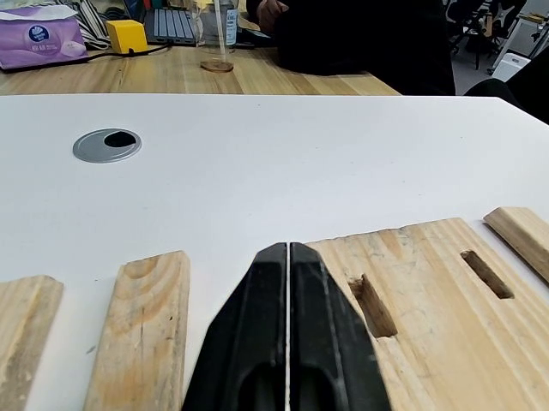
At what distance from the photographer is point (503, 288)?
6.52 inches

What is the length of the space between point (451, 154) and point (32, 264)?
1.406 feet

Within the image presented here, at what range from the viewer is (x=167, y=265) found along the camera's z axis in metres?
0.155

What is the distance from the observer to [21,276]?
15.9 centimetres

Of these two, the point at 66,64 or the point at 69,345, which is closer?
the point at 69,345

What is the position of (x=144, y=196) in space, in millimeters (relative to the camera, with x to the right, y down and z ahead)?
(-116, -24, 220)

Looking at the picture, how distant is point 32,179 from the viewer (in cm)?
21.7

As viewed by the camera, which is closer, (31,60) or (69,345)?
(69,345)

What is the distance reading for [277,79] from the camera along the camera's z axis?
1.639 feet

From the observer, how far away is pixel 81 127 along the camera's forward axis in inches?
10.92

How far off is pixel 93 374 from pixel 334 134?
32.5 cm

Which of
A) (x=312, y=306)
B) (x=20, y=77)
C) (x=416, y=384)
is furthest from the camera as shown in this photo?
(x=20, y=77)

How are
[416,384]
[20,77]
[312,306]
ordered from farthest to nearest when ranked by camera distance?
[20,77], [416,384], [312,306]

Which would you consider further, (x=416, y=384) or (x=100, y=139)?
(x=100, y=139)

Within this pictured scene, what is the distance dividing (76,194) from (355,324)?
24.3 cm

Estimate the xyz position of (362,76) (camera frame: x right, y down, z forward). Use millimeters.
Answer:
(178, -330, 578)

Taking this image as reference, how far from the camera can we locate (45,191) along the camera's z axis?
0.689 ft

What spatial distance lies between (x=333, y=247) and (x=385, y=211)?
0.099m

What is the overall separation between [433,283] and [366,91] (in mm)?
467

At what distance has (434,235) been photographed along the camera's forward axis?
0.621 feet

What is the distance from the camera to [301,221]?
221mm

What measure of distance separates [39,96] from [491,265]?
49.1 centimetres

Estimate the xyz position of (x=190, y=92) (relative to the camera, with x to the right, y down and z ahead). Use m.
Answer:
(-0.142, -0.207, 0.406)
